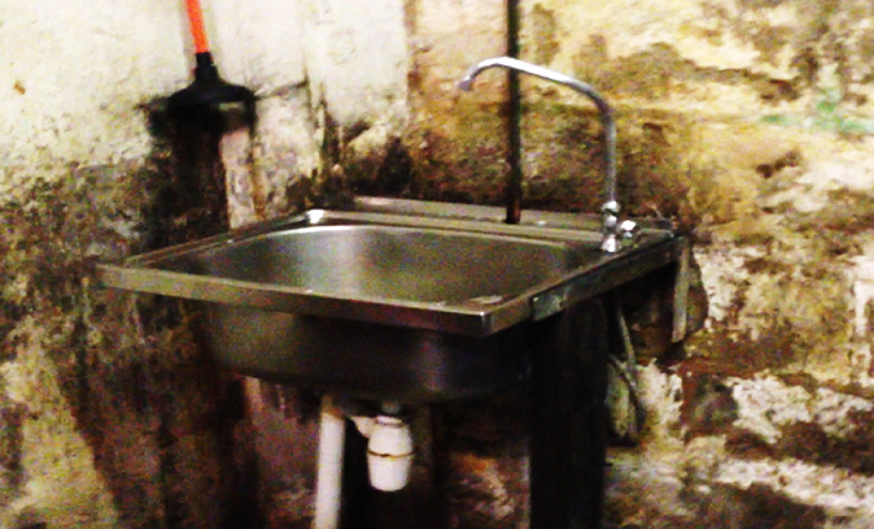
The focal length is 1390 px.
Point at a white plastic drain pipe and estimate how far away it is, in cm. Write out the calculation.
Position in the image: (389, 453)
Edges: (388, 491), (391, 416)
Span in pixels = √((391 - 388)² + (491 - 416)²) = 75 px
Physical span ≈ 10.4 cm
Distance from the camera = focal length · physical span / span in pixels = 1390 · 10.4 / 75 = 192.7 cm
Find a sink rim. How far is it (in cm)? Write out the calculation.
Position in the image: (380, 306)
Edges: (101, 280), (673, 258)
Span in pixels = √((673 - 101)² + (280 - 258)²) = 572 px
Physical span ≈ 66.0 cm
Distance from the camera = focal length · physical span / span in pixels = 1390 · 66.0 / 572 = 160.4 cm
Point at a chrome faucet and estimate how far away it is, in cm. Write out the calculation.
Position in the image: (609, 133)
Edges: (512, 57), (632, 229)
Span in pixels = √((632 - 512)² + (229 - 57)²) = 210 px
Physical span ≈ 27.1 cm
Distance from the camera = focal length · physical span / span in pixels = 1390 · 27.1 / 210 = 179.4 cm
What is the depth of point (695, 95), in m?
1.83
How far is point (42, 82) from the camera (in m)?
1.87
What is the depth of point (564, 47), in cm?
190.2
